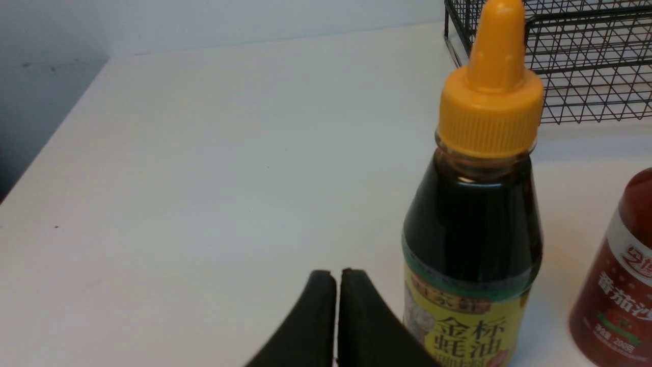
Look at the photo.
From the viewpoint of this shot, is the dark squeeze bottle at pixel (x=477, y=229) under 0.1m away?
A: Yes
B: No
B

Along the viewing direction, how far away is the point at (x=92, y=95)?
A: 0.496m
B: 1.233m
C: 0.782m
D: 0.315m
A

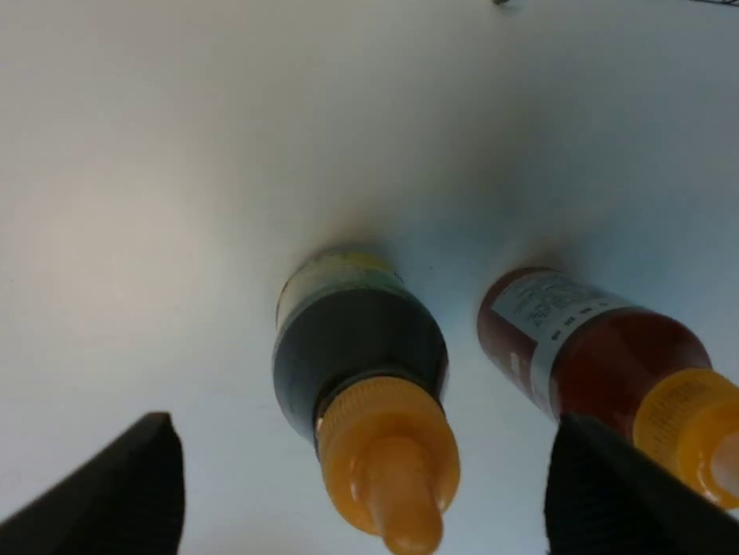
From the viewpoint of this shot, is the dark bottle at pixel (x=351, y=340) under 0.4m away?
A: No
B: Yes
B

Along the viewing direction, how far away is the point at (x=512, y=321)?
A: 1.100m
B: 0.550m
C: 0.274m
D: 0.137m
C

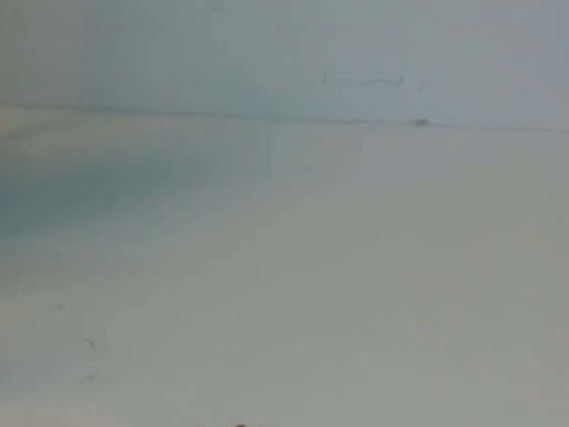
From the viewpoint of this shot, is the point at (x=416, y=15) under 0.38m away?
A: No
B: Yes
A

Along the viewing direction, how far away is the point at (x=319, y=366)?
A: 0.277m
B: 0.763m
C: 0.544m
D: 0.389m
D

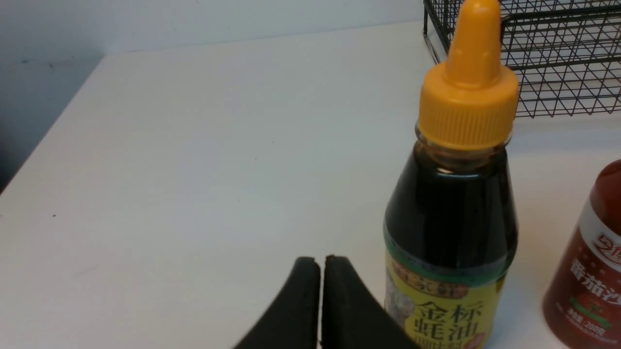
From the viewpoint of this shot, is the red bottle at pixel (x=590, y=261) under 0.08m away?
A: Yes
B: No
B

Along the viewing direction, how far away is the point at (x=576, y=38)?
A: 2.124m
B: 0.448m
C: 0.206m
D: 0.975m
B

